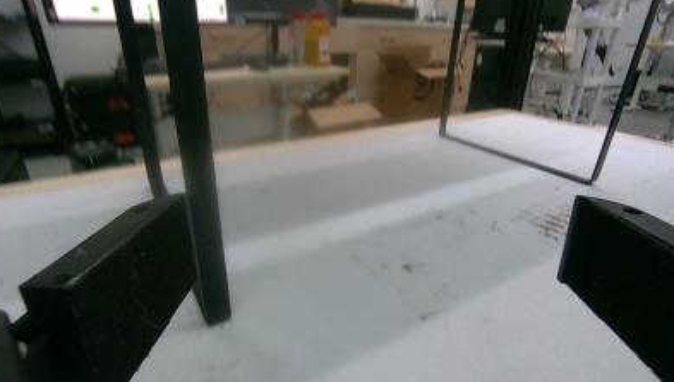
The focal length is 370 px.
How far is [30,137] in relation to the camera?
2.180 m

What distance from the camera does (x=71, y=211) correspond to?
283mm

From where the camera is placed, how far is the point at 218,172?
1.199 feet

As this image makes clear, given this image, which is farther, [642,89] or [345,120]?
[642,89]

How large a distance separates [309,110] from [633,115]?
3.534 meters

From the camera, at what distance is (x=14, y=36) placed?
2257mm

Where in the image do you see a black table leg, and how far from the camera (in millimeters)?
(194, 160), 143 millimeters

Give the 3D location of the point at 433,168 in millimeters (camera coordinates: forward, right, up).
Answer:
(390, 101, 23)

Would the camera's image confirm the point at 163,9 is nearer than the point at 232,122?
Yes

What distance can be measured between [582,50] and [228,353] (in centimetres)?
302.9

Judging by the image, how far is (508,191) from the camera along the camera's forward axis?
341mm

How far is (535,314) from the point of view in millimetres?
193

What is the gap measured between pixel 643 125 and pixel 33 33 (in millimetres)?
4762

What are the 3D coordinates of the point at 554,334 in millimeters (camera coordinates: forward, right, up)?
(180, 107, -71)

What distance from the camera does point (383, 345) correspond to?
0.172 m

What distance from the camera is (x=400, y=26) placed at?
2.837 m

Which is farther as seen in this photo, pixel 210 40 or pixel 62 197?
pixel 210 40

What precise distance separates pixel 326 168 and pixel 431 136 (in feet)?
0.630
